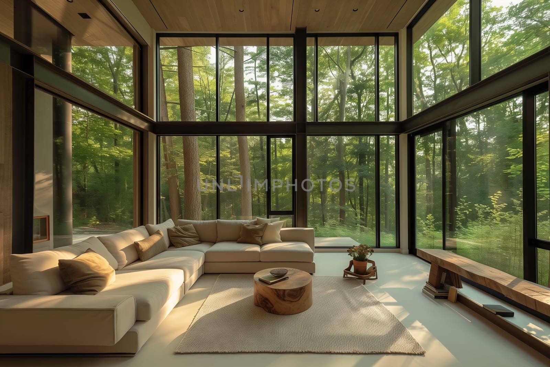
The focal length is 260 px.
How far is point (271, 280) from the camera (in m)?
2.998
